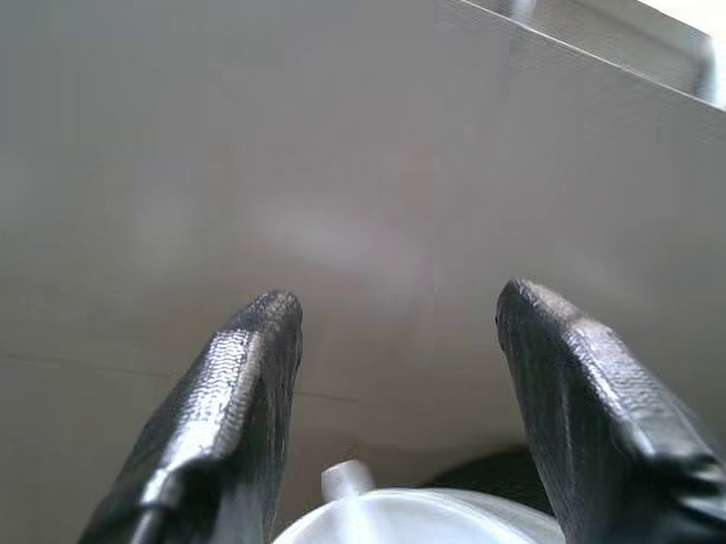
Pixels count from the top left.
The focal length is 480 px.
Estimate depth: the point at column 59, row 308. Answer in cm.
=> 24.2
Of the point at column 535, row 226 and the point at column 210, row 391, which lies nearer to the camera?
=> point at column 210, row 391
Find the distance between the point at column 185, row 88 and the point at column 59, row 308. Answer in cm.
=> 13.2
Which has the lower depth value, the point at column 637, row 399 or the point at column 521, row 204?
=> point at column 637, row 399
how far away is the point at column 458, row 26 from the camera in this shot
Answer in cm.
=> 21.9
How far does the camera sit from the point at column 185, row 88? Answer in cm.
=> 20.5
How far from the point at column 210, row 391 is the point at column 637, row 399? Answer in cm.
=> 5.6
